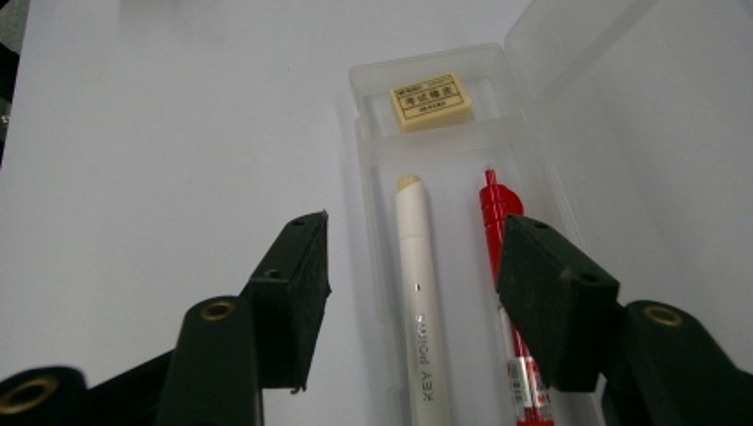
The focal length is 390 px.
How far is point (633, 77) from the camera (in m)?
0.115
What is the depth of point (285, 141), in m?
0.190
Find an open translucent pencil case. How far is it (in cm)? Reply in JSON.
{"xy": [462, 178], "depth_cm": 17.1}
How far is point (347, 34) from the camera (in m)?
0.215
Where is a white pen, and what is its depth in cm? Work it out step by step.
Position in the image: (418, 293)
Edge pixels: (404, 302), (437, 300)
Apparent size = √((437 − 404)² + (302 − 300)²) = 33 px
Real size ≈ 1.2 cm
Depth = focal length × real size / apparent size = 390 × 1.2 / 33 = 14.2 cm
